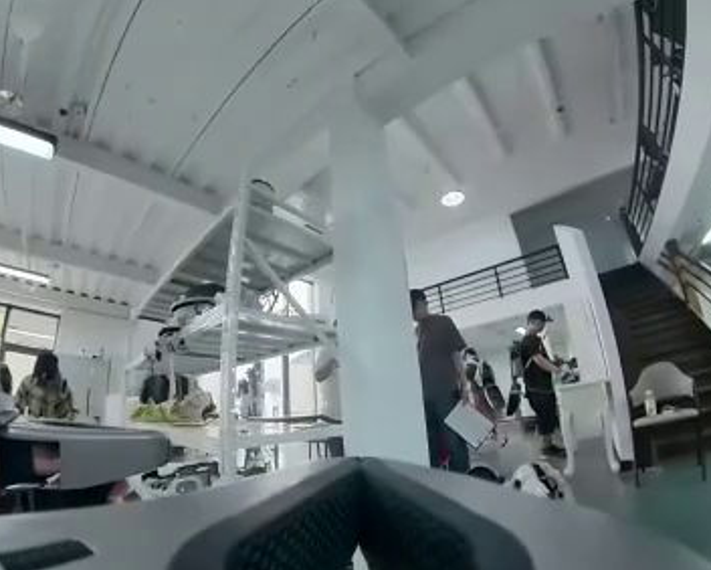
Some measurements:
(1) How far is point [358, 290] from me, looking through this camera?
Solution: The distance between the lens and point [358, 290] is 1122 mm.
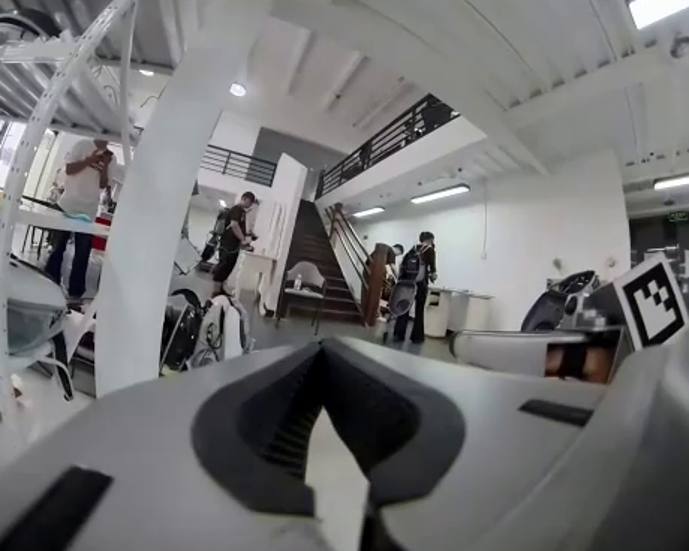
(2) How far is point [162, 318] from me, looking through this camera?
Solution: The distance between the lens and point [162, 318] is 808 mm.
